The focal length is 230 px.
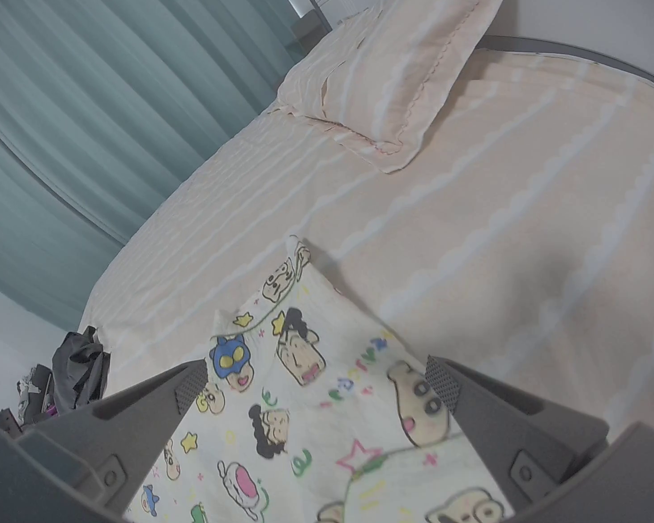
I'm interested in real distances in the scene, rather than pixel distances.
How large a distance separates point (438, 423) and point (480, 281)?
0.10 meters

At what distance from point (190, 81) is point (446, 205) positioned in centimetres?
137.6

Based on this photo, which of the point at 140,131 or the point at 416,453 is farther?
the point at 140,131

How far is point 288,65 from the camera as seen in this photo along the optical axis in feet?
3.40

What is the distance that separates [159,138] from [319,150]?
1.21 m

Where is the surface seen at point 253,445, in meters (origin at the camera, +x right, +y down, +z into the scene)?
(-0.058, 0.152, 0.156)

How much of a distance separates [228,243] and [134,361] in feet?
0.95

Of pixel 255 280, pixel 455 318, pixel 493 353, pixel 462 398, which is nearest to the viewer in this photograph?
pixel 462 398

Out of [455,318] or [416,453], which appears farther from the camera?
[455,318]

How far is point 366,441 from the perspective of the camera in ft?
0.39

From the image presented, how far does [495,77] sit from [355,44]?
261 mm

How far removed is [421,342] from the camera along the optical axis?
14.8 cm

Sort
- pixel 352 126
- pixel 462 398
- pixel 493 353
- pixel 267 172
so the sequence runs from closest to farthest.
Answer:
pixel 462 398 < pixel 493 353 < pixel 352 126 < pixel 267 172

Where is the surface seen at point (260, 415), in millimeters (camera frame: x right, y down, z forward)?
(-53, 128, 166)

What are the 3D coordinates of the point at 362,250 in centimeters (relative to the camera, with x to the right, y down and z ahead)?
(3.3, -1.0, 21.3)

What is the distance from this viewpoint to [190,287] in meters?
0.34

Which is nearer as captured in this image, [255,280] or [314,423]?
[314,423]

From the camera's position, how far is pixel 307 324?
0.17 metres

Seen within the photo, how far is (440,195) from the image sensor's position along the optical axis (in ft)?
0.68

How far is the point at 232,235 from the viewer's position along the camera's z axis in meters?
0.36

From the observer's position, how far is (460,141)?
0.750ft

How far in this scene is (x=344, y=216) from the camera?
249 millimetres

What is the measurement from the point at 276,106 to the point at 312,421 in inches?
35.70
